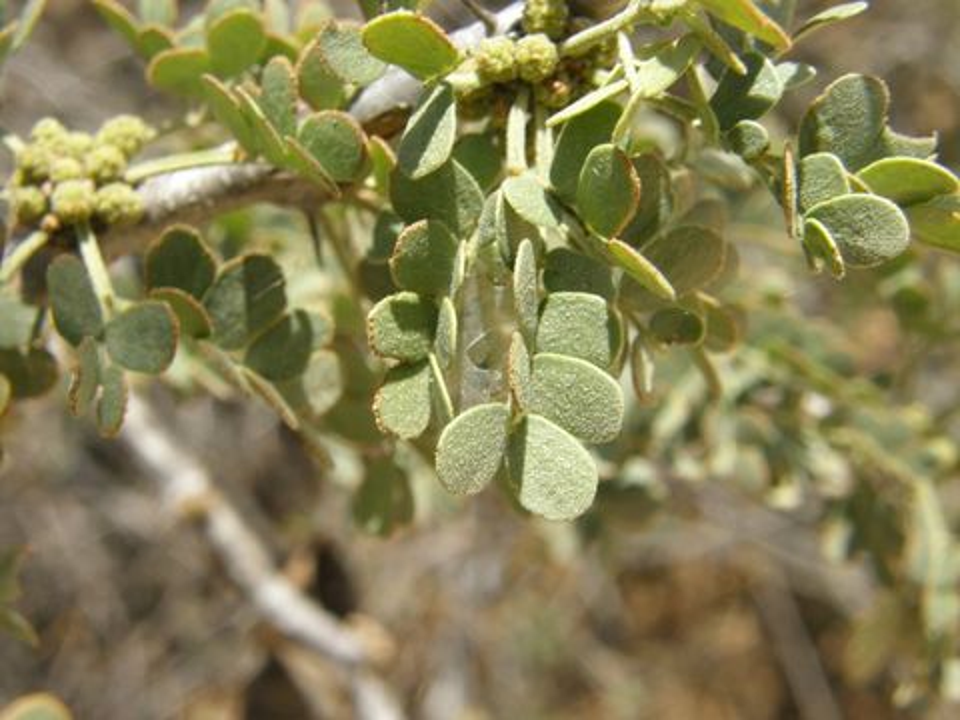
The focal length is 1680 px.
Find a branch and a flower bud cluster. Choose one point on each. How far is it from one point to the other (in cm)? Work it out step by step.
Branch: at (209, 199), depth ≈ 16.3 cm
Flower bud cluster: at (77, 175), depth ≈ 15.9 cm
Gap across the image ≈ 1.2 cm
Depth gap = 16.3 − 15.9 = 0.4 cm
Distance = √(gap across the image² + depth gap²) = √(1.2² + 0.4²) = 1.3 cm
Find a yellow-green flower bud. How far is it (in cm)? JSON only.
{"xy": [127, 135], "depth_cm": 16.6}
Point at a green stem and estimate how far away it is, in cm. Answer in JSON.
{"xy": [181, 163], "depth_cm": 15.8}
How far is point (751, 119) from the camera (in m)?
0.14
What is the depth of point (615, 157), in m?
0.13
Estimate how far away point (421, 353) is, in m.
0.14
